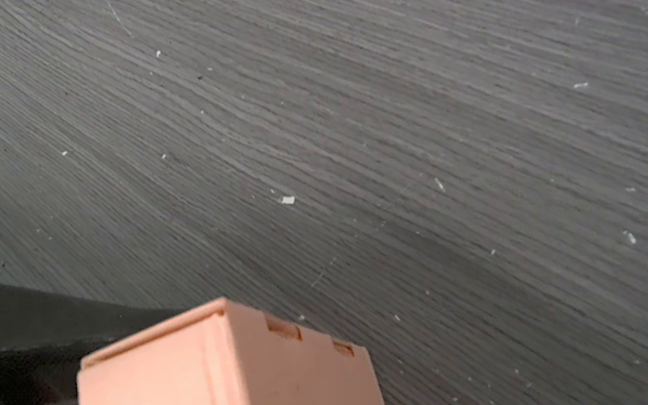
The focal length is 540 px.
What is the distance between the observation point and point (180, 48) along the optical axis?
0.907ft

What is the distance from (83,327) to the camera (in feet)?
0.434

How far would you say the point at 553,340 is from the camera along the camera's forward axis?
0.599 feet

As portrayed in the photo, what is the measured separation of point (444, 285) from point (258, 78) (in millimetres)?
125

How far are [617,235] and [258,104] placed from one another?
14.9cm

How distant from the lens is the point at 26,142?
0.297 meters

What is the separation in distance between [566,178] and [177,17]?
0.202m

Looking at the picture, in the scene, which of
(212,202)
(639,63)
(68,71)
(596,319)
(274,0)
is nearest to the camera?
(596,319)

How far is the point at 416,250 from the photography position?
205mm

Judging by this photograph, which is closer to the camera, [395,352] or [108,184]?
[395,352]

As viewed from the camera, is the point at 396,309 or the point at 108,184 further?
the point at 108,184

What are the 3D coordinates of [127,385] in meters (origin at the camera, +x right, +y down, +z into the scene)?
(-0.043, 0.038, 0.112)

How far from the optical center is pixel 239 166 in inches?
9.55

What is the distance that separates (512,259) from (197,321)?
0.400ft

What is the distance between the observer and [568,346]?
181 mm

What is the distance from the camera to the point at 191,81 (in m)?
0.268

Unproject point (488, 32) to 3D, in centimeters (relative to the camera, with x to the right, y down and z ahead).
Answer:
(6.2, -6.2, 22.4)

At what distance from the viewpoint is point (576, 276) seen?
0.186m

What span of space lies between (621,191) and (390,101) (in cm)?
8.7

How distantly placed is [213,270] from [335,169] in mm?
66

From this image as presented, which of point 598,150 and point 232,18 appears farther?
point 232,18

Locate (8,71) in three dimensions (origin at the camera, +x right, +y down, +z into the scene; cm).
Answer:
(-20.2, -7.8, 32.2)

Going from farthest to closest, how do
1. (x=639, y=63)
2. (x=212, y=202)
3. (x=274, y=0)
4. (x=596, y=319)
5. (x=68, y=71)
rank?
1. (x=68, y=71)
2. (x=274, y=0)
3. (x=212, y=202)
4. (x=639, y=63)
5. (x=596, y=319)
